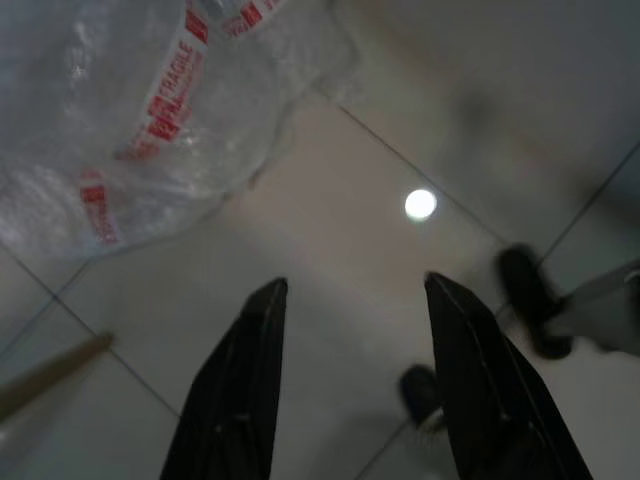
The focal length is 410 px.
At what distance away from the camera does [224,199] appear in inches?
26.37

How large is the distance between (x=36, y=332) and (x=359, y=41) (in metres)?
0.741

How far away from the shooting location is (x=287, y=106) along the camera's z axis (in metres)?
0.650

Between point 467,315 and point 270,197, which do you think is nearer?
point 467,315

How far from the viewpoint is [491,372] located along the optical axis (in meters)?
0.074

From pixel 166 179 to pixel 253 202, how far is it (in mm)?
152

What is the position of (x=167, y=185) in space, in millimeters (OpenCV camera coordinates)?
(-222, -76, 580)

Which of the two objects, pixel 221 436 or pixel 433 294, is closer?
pixel 221 436

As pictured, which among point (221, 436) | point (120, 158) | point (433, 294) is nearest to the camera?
point (221, 436)

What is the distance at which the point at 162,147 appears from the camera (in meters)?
0.520

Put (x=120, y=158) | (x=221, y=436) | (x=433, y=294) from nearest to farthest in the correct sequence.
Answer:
(x=221, y=436)
(x=433, y=294)
(x=120, y=158)

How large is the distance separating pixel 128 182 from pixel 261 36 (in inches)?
10.59

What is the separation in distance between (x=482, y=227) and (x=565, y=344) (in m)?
0.216

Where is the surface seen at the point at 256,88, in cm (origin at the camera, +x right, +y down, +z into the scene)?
(-9.6, -21.5, 58.2)

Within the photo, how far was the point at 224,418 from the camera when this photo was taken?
2.64 inches

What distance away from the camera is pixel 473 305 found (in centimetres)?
8.9

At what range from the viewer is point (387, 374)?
0.664 metres

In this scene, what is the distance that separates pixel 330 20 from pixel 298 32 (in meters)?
0.069

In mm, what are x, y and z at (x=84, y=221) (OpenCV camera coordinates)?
(-327, -24, 555)

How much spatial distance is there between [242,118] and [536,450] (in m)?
0.588

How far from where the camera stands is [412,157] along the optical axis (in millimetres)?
678

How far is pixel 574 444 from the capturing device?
0.065m

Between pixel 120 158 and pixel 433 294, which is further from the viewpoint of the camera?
pixel 120 158
